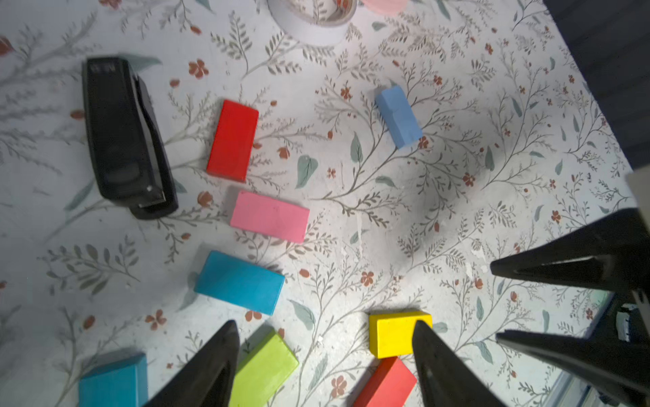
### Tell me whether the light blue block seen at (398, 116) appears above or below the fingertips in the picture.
above

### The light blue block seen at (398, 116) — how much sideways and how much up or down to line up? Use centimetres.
right by 8.1 cm; up by 5.5 cm

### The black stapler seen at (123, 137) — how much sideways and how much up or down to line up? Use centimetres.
left by 12.2 cm; up by 5.9 cm

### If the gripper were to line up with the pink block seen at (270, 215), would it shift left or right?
left

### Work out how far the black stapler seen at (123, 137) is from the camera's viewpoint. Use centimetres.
13.7 cm

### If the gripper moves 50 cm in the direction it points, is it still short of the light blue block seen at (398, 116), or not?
no

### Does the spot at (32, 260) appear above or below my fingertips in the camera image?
above

